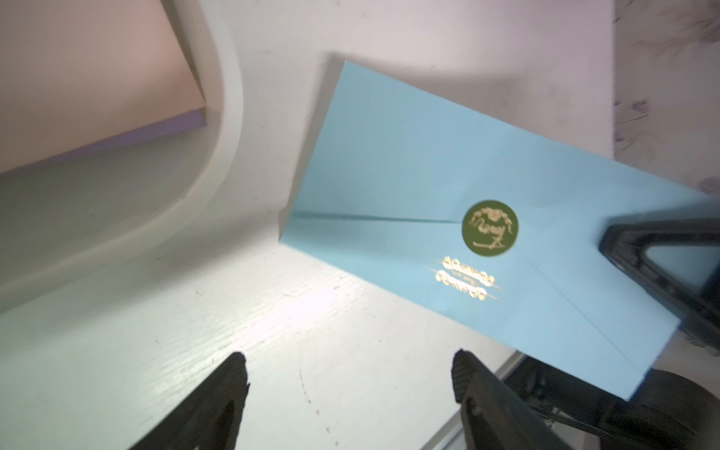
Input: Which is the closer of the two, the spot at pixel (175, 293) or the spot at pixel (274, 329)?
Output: spot at pixel (175, 293)
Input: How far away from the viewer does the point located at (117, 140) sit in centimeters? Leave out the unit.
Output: 11.1
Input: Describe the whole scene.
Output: A light blue envelope-like item with a round emblem and gold lettering is held by a dark gripper on the right, over a pale tabletop. At the upper left, a white container with a rounded corner holds a flat pinkish item with a purple edge. Dark gripper tips poke in along the bottom, and a dark object sits at the lower right.
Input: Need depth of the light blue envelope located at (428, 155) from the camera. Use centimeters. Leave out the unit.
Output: 14.8
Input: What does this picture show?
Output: A flat, envelope-like item is being held by a dark gripper above a pale surface, next to a white curved-edged container.
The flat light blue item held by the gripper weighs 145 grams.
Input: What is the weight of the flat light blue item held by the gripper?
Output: 145 grams
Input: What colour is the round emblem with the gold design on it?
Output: The round emblem is green.
